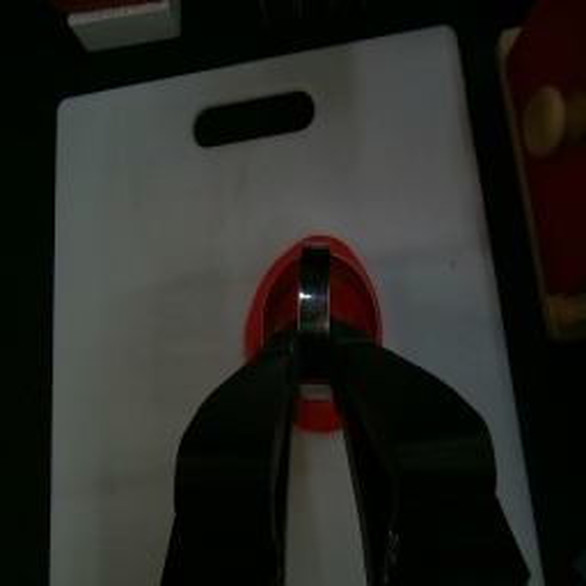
Tell me the distance from the viewpoint to the spot at (101, 168).
Options: 38.8 cm | 25.1 cm
=> 25.1 cm
Find the distance between the spot at (188, 339) and the camera.
Options: 37.2 cm | 13.8 cm | 22.7 cm | 8.4 cm
=> 22.7 cm
Checking: how far is the spot at (42, 376) from the spot at (159, 268)?
Options: 17.0 cm | 31.3 cm | 9.3 cm
=> 9.3 cm
Along the viewing direction, how far away is the spot at (113, 369)?
Options: 22.9 cm | 42.4 cm
=> 22.9 cm
Tell me the distance from the viewpoint to the spot at (486, 72).
Options: 23.4 cm | 10.8 cm
=> 23.4 cm
dist the spot at (486, 72) to the spot at (101, 168)?
Options: 57.5 cm | 26.7 cm | 12.4 cm | 5.7 cm
=> 26.7 cm
